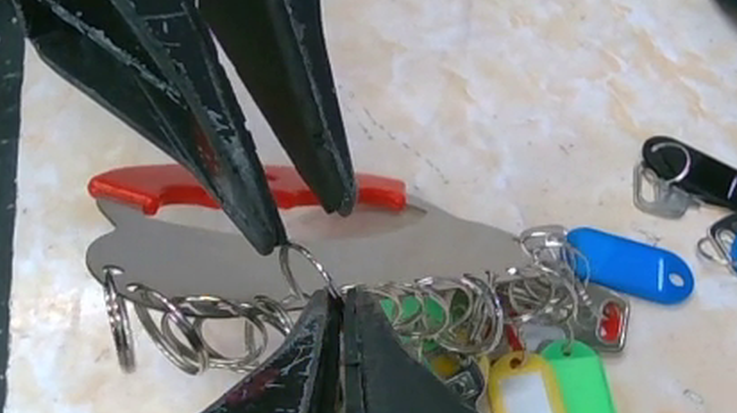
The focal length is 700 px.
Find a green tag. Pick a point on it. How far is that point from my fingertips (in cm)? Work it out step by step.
Where the fingertips would meet: at (349, 308), depth ≈ 14.9 cm
Green tag: at (578, 369), depth ≈ 22.6 cm
Forward = object depth − fingertip depth = 22.6 − 14.9 = 7.7 cm
Right of the fingertips ≈ 7.2 cm
Down from the fingertips ≈ 3.0 cm
Total distance = √(forward² + right² + down²) = √(7.7² + 7.2² + 3.0²) = 11.0 cm
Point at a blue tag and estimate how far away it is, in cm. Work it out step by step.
Pixel: (635, 269)
Edge pixels: (580, 253), (692, 284)
Apparent size = √((692 − 580)² + (284 − 253)²) = 116 px
Physical size ≈ 4.1 cm
Distance from the camera = focal length × physical size ÷ apparent size = 700 × 4.1 ÷ 116 = 24.7 cm
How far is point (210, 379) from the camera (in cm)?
22.8
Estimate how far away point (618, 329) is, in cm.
23.8
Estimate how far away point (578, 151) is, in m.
0.281
